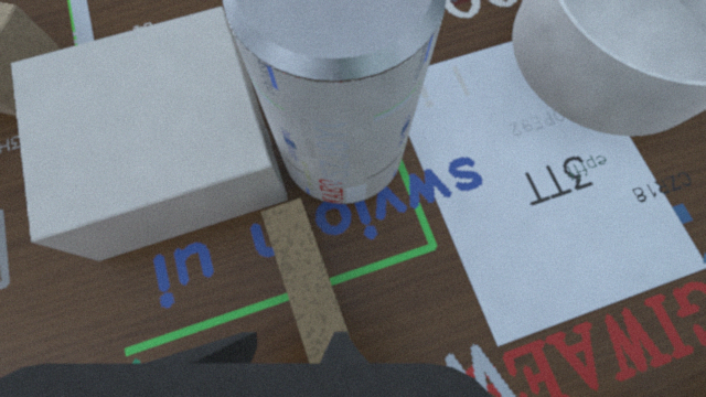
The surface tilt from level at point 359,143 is 90 deg.
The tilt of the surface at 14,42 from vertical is 0 deg.
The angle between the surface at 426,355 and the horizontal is 0 deg.
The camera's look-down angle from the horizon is 72 deg.
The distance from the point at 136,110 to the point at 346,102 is 12 cm.
